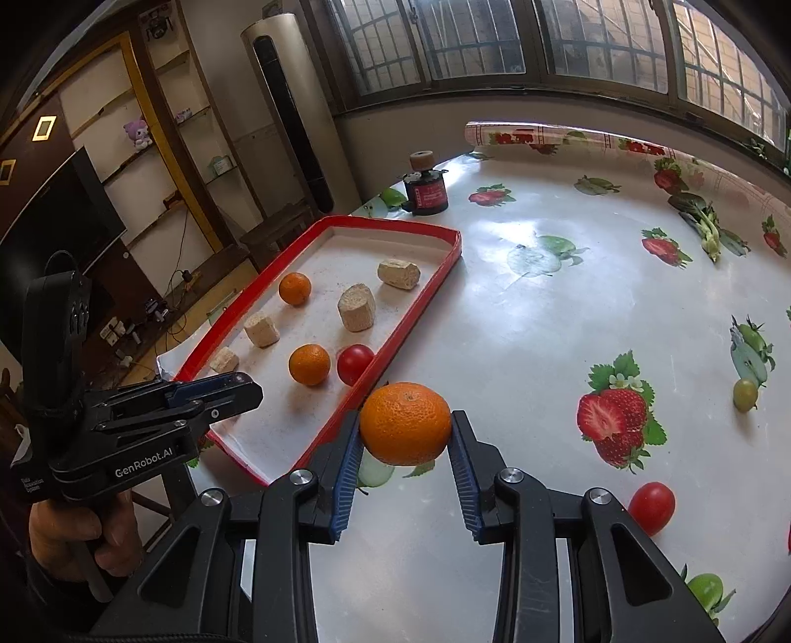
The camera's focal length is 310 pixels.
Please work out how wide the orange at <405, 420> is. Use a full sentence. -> A gripper closing on the orange at <405, 420> needs an opening of about 3.4 cm.
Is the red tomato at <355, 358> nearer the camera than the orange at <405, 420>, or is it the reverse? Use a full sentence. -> Depth-wise, of the red tomato at <355, 358> and the orange at <405, 420>, the nearer is the orange.
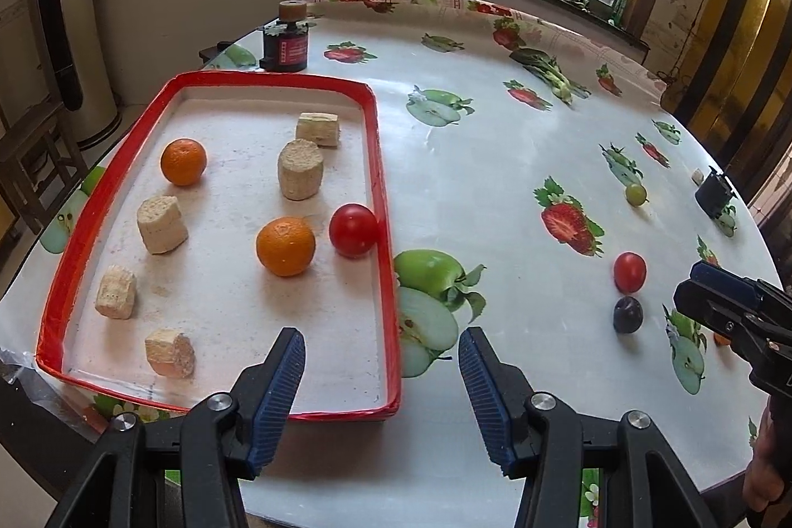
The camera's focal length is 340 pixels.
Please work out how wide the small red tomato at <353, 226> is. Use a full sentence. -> A gripper closing on the small red tomato at <353, 226> needs an opening of about 3.0 cm.
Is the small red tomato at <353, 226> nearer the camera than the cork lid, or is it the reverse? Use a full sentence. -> Depth-wise, of the small red tomato at <353, 226> and the cork lid, the nearer is the small red tomato.
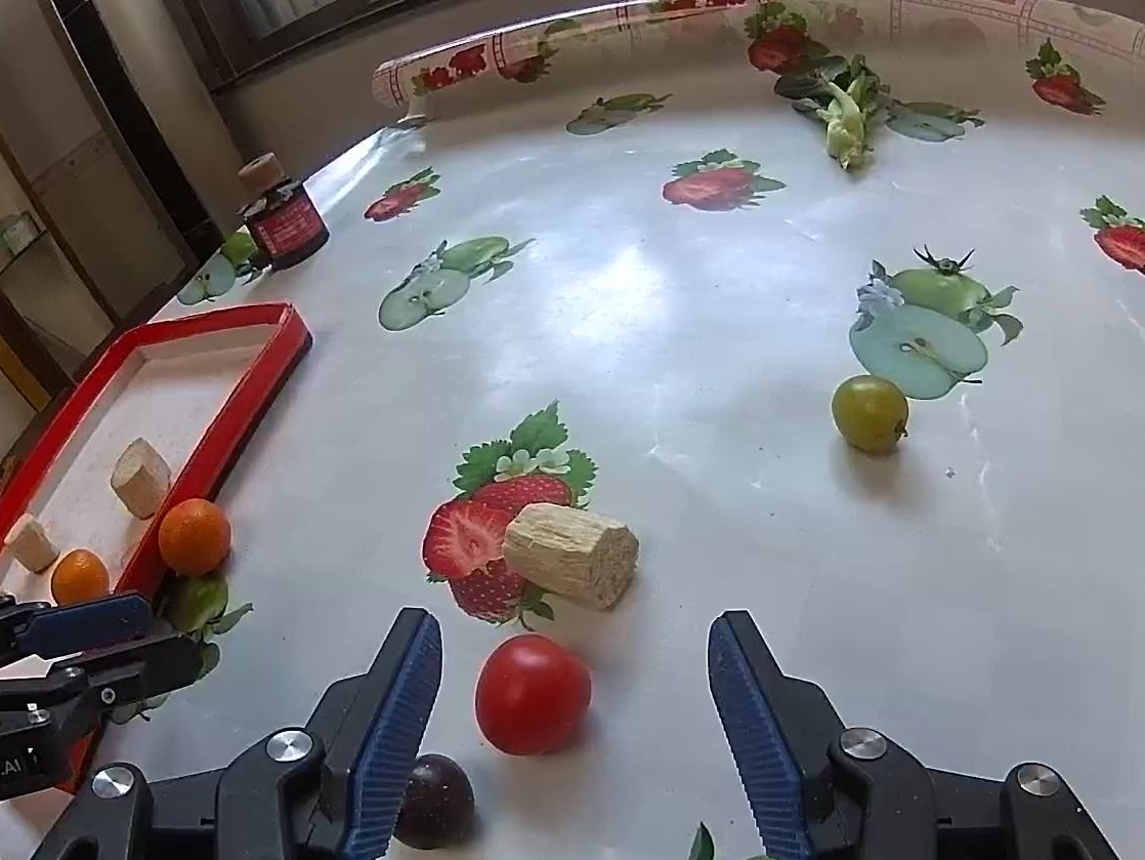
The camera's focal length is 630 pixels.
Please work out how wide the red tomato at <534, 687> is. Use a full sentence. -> A gripper closing on the red tomato at <534, 687> needs an opening of about 3.0 cm.
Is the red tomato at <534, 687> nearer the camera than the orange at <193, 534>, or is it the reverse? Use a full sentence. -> Depth-wise, of the red tomato at <534, 687> and the orange at <193, 534>, the nearer is the red tomato.
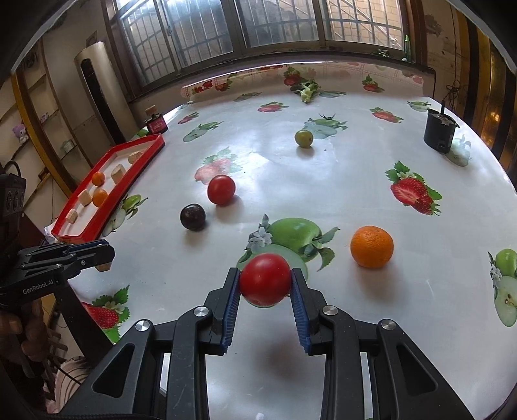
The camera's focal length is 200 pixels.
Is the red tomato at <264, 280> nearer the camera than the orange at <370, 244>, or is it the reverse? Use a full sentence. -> Depth-wise, of the red tomato at <264, 280> and the orange at <370, 244>, the nearer is the red tomato.
